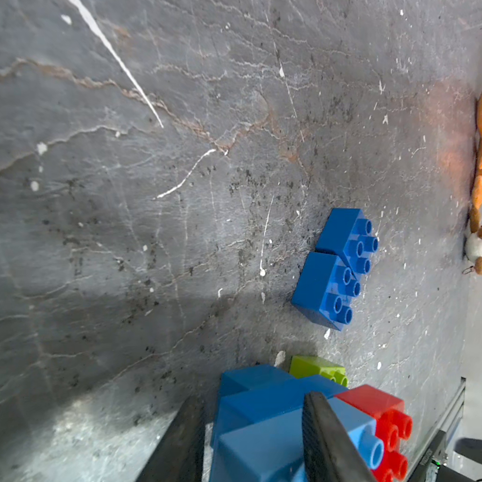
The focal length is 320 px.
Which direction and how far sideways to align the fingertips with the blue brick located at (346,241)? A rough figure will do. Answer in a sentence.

Compared with the fingertips, the blue brick located at (346,241) sits off to the side by 5 centimeters right.

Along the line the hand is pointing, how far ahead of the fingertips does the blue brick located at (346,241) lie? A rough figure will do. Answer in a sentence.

To be level with the blue brick located at (346,241), the gripper must still advance 10 centimeters.

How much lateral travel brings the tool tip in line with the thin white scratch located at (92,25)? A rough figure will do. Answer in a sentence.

To line the gripper up with the thin white scratch located at (92,25), it needs to move 5 centimeters left.

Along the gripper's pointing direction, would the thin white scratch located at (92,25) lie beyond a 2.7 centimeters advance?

yes

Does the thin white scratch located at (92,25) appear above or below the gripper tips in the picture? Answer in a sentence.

The thin white scratch located at (92,25) appears above the gripper tips in the picture.

